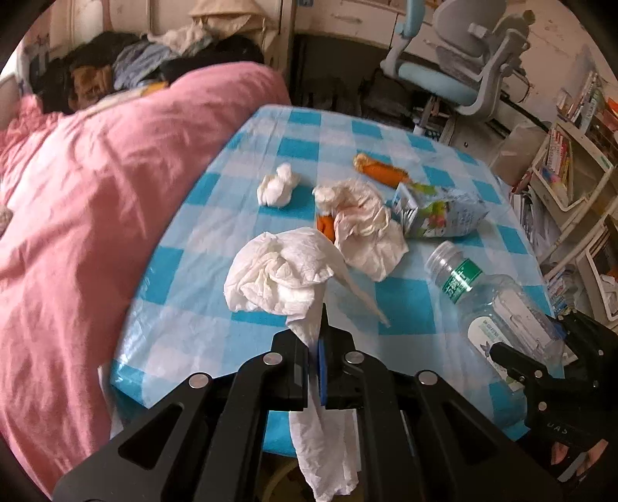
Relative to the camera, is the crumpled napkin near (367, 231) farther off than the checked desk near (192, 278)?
yes
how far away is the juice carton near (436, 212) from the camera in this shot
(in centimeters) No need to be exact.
21 cm
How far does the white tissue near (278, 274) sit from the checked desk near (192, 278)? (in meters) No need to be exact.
0.11 m
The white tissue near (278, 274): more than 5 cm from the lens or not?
yes
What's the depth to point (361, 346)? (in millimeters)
162 mm
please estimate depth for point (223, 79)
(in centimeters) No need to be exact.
38 cm
